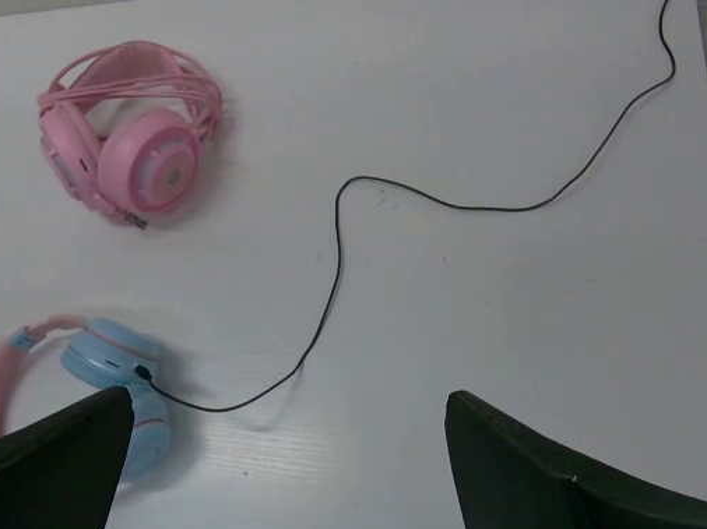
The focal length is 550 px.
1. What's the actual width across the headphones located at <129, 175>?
approximately 172 millimeters
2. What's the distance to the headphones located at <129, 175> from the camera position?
approximately 488 millimeters
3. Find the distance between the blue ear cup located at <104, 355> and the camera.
approximately 454 millimeters
